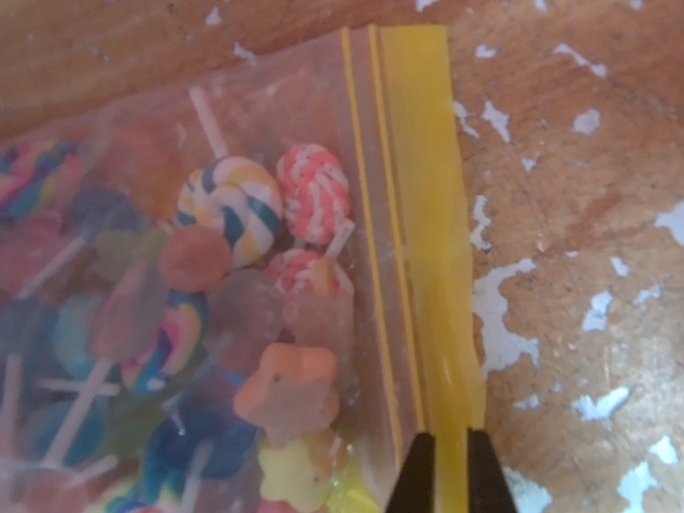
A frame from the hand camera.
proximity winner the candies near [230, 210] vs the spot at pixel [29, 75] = the candies near [230, 210]
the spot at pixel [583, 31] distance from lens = 84 mm
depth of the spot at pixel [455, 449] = 105 mm
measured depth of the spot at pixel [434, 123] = 99 mm
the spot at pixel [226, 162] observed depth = 116 mm
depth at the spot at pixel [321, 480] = 111 mm
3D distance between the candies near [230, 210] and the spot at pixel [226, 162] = 13 mm
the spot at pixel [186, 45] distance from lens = 126 mm
